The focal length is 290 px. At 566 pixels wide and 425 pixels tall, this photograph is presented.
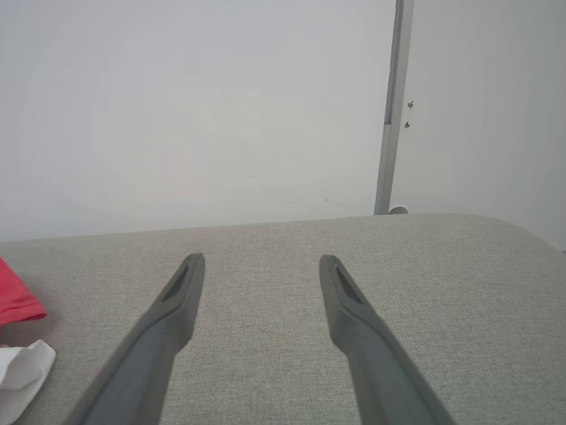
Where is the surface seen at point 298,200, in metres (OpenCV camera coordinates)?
(0.032, -0.023, 0.609)

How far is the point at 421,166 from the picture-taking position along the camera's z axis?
673 millimetres

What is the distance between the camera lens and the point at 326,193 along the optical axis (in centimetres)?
60.9

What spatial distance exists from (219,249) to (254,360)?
161 millimetres

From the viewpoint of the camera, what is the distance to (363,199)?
0.625 meters

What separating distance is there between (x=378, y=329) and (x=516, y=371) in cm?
22.0

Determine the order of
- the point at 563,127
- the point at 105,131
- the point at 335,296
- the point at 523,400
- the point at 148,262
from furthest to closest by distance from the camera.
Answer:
the point at 563,127 → the point at 105,131 → the point at 148,262 → the point at 523,400 → the point at 335,296

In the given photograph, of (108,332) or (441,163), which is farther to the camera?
(441,163)

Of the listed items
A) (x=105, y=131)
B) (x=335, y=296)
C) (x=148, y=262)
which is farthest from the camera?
(x=105, y=131)

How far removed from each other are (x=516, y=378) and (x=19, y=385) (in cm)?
35.0

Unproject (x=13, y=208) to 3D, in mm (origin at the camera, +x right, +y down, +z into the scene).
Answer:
(-548, -9, 544)

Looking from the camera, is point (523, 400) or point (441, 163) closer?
point (523, 400)

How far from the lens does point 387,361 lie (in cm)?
6.8

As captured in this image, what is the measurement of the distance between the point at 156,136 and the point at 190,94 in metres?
0.099

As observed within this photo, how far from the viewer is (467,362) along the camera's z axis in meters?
0.224

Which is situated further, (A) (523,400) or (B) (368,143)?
(B) (368,143)

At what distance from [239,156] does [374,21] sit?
0.315 meters

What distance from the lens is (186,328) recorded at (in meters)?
0.084

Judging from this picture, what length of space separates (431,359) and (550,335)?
110 millimetres

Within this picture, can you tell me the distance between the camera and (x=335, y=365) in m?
0.219

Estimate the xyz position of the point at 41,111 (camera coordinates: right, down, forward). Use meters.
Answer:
(-0.422, -0.177, 0.471)

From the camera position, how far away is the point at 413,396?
6.0 centimetres

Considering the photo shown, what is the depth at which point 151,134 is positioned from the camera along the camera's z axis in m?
0.514
